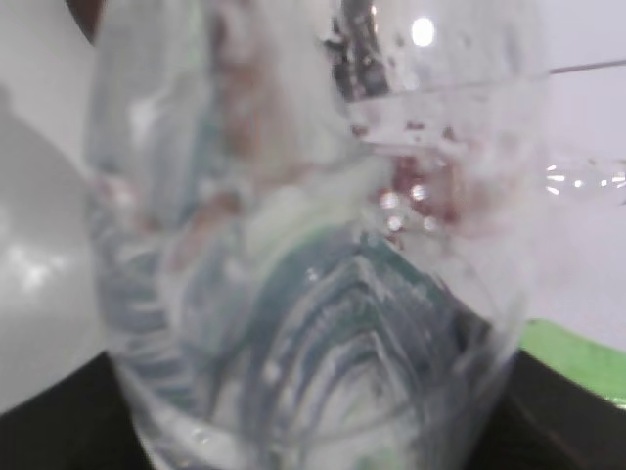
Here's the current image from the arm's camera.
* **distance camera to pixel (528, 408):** 7 cm
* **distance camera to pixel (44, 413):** 7 cm
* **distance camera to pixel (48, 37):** 17 cm
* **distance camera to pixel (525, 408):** 7 cm
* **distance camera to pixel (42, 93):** 17 cm
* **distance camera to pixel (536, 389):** 7 cm
